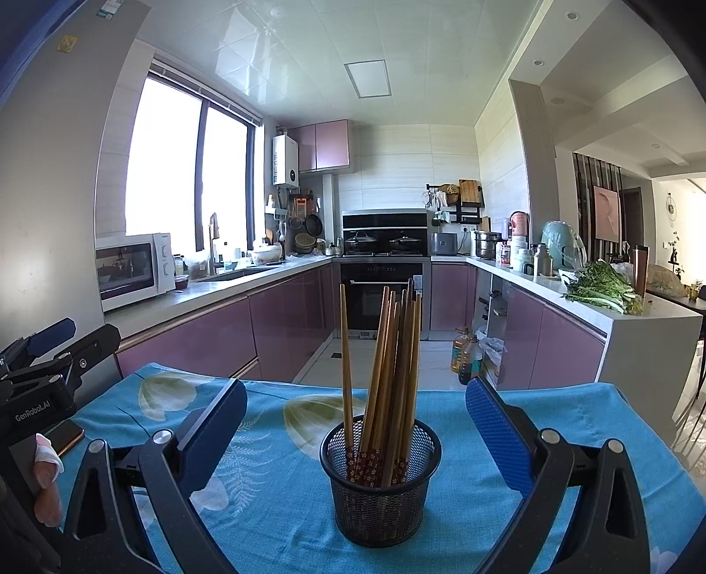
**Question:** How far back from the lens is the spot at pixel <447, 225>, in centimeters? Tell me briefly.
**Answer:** Somewhere near 263 cm.

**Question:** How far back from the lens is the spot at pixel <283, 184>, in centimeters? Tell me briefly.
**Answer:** Somewhere near 237 cm.

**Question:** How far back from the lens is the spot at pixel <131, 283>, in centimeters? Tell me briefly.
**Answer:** Somewhere near 71 cm.

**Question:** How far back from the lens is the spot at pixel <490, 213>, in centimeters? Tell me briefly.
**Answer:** Somewhere near 234 cm.

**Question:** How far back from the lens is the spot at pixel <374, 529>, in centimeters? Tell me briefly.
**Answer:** Somewhere near 16 cm.

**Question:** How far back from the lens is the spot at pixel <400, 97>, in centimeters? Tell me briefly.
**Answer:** Somewhere near 186 cm.

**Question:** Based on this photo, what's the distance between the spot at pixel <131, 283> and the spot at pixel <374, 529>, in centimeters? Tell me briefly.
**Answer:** Roughly 101 cm in a straight line.

